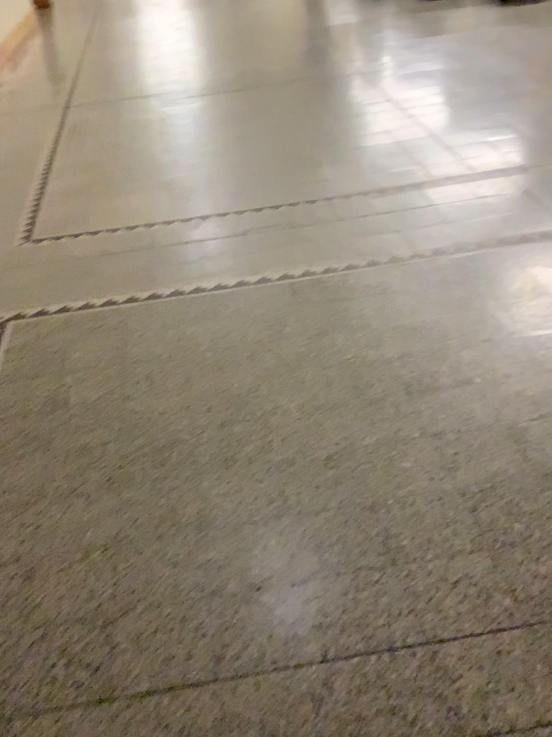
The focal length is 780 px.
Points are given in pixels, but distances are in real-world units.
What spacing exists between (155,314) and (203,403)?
603 millimetres

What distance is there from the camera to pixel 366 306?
2.65 meters

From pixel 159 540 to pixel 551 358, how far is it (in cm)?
124

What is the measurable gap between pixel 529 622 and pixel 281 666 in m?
0.49

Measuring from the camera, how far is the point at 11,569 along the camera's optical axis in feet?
5.78

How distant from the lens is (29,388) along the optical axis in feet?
7.87

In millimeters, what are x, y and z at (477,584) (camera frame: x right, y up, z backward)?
(412, -442, -1622)

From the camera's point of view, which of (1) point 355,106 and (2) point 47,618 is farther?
(1) point 355,106

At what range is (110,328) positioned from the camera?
2.67 meters

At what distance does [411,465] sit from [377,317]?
75 cm

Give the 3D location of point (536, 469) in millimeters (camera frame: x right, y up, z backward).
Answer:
(624, -242, -1896)

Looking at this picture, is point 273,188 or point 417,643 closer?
point 417,643

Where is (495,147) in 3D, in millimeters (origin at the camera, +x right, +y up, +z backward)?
(1094, 1100, -3906)

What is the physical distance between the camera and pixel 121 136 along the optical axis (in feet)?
15.3

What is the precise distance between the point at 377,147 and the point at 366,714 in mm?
3221

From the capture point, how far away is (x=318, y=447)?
205cm

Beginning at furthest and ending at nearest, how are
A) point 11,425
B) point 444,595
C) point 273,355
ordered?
point 273,355 > point 11,425 > point 444,595

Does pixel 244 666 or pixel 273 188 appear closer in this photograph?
pixel 244 666

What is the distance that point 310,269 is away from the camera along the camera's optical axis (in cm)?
293

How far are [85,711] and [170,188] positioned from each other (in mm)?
2845

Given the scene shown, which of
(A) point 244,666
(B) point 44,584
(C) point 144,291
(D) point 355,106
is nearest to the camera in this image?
(A) point 244,666

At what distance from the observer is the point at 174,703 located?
1.45 meters

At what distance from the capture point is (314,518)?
72.3 inches
